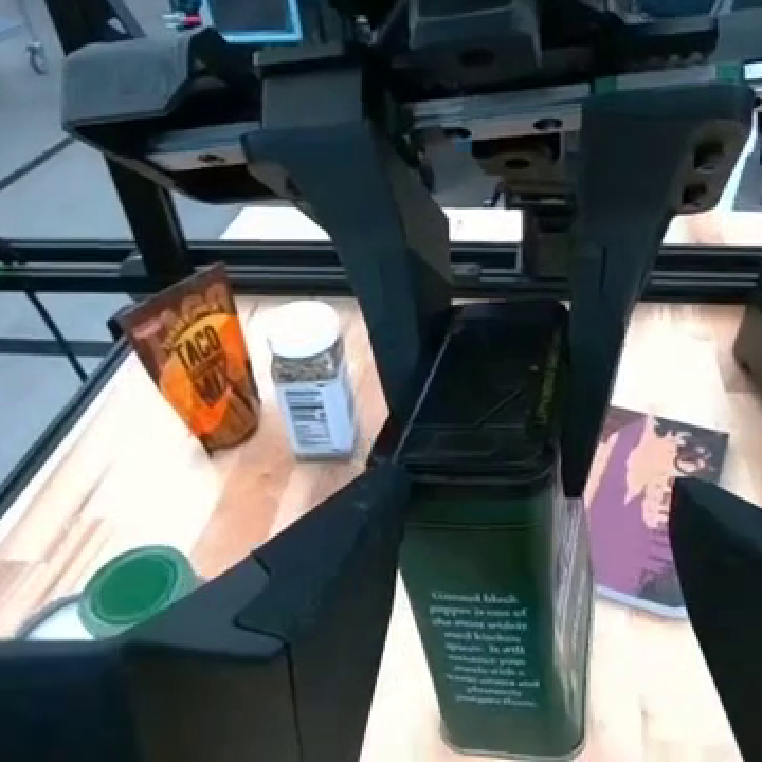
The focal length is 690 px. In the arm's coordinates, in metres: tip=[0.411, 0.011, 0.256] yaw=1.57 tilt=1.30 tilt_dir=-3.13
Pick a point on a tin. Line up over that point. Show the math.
Tin: pixel (498, 555)
Where the gripper would land: (542, 502)
Gap right in the image: about -0.007 m
Gap up in the image: about -0.005 m
Image right, in the arm's axes = (cos(yaw), sin(yaw)) = (cos(1.57), sin(1.57)) = (0.001, 1.000)
Image up, in the arm's axes = (-sin(yaw), cos(yaw)) = (-1.000, 0.001)
Move = gap right * image right + gap up * image up = -0.007 * (0.001, 1.000) + (-0.005) * (-1.000, 0.001) = (0.005, -0.007) m
Goal = tip + move = (0.411, 0.011) + (0.005, -0.007) = (0.416, 0.004) m
Length of the move = sqrt(0.005^2 + (-0.007)^2) = 0.009 m
Already lined up (within 0.02 m)? 0.009 < 0.02, so yes
